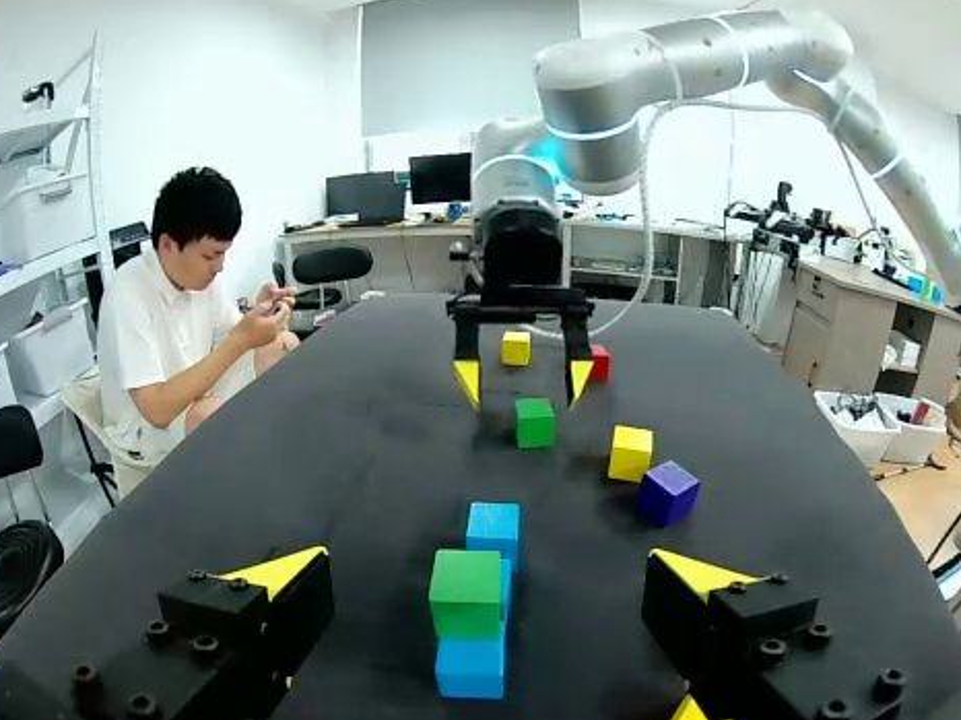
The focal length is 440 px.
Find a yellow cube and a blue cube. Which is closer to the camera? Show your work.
Yellow cube: at (634, 444), depth ≈ 31.3 cm
Blue cube: at (495, 522), depth ≈ 24.8 cm
Depths: 24.8 < 31.3
Answer: blue cube
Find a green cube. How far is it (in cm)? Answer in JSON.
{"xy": [469, 574], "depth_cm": 18.1}
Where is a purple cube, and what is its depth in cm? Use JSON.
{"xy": [669, 489], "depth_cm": 26.5}
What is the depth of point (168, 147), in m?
1.46
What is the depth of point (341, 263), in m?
1.56
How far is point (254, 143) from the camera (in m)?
2.10
